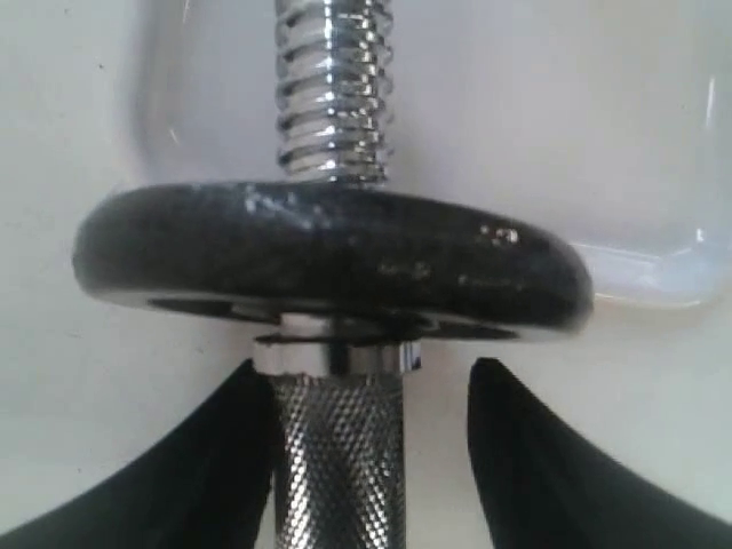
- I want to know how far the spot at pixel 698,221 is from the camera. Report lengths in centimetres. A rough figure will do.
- Depth: 18 centimetres.
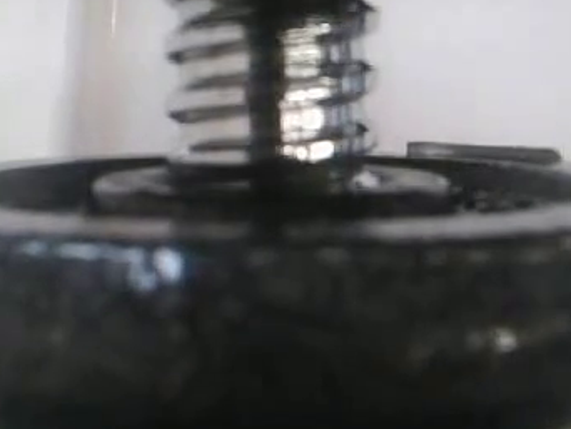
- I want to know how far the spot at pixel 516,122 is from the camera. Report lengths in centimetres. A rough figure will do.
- Depth: 20 centimetres.
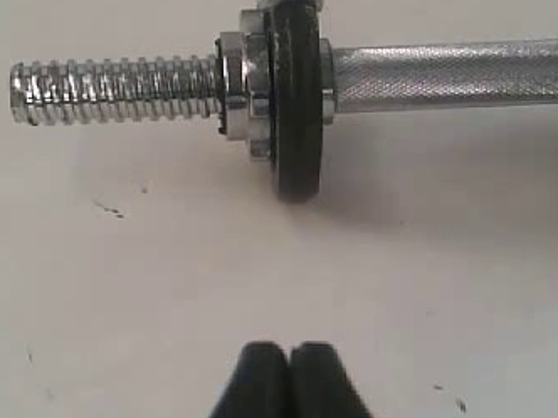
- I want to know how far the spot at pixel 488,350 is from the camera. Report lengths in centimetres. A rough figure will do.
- Depth: 28 centimetres.
